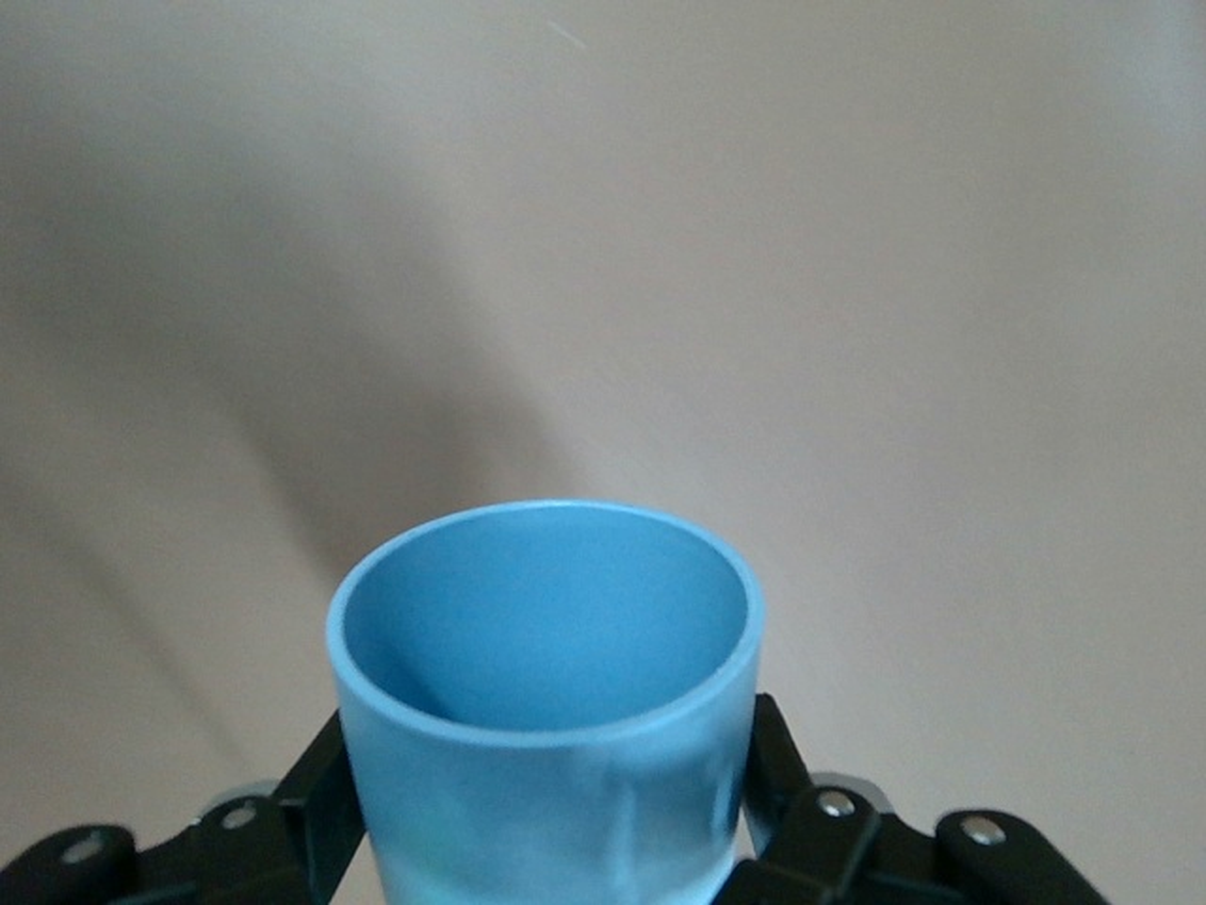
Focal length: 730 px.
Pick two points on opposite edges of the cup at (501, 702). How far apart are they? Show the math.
Real size ≈ 6.6 cm
Edges: (340, 702), (752, 702)
Apparent size = 752 - 340 = 412 px
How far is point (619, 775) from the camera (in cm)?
10.3
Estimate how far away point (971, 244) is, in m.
0.291
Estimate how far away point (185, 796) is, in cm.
26.9
